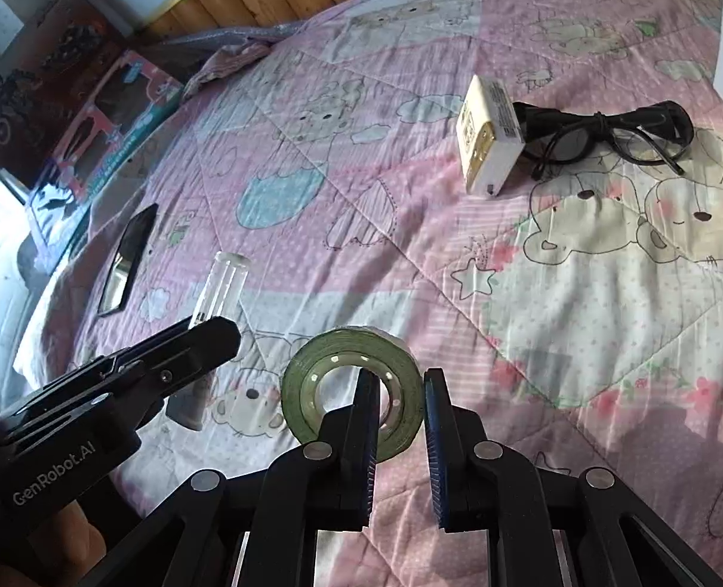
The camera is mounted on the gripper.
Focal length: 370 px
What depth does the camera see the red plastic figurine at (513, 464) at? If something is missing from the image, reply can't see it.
can't see it
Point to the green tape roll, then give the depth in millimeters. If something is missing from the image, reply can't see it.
(305, 384), 120 mm
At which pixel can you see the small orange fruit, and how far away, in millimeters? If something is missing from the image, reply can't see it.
can't see it
